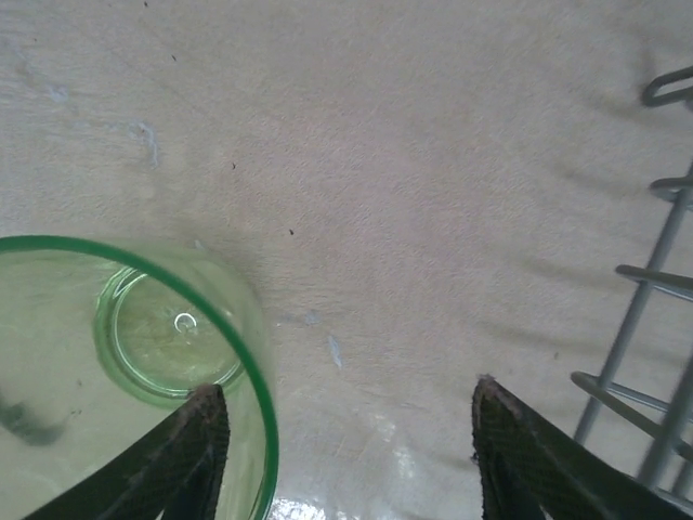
Tell me how far it is between the spot at (416, 41) and the green tumbler at pixel (120, 356).
[1] 10.0 cm [2] 16.9 cm [3] 48.4 cm [4] 28.6 cm
Answer: [2]
What's the distance between the spot at (355, 451) and the spot at (514, 24)?
[1] 18.7 cm [2] 26.5 cm
Answer: [1]
How far is the spot at (87, 454) from me, looking through this camera?
[1] 35.0 cm [2] 24.4 cm [3] 17.0 cm
Answer: [3]
How far off is the spot at (290, 449) from whoever took this picture?
[1] 17.7 cm [2] 46.1 cm [3] 11.0 cm [4] 28.6 cm
Answer: [1]
Q: distance between the spot at (628, 393) and the spot at (87, 454)?
[1] 23.3 cm [2] 14.0 cm
Answer: [1]
Find the depth of the green tumbler at pixel (120, 356).
[1] 3.8 cm [2] 7.9 cm [3] 16.6 cm
Answer: [3]
